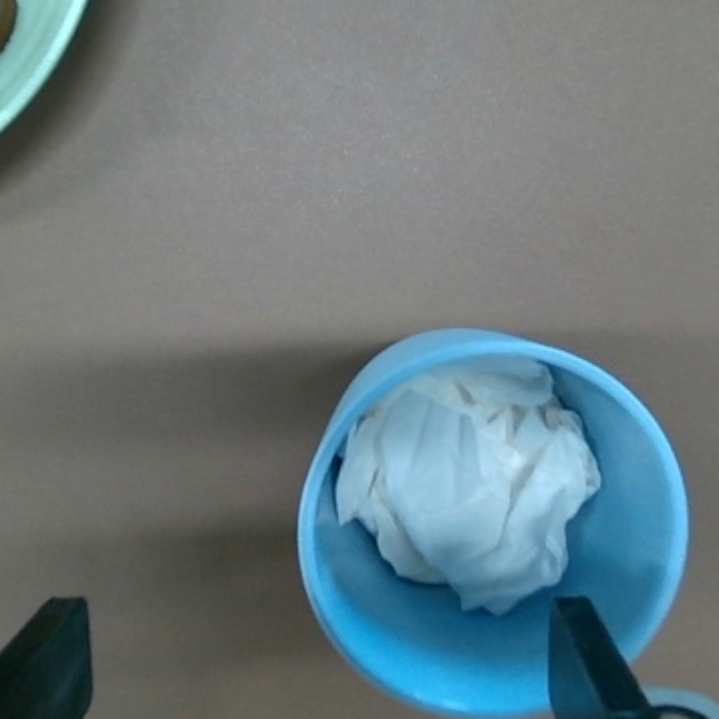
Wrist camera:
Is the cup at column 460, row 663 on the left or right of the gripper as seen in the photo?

right

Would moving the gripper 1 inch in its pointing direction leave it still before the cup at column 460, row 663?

no

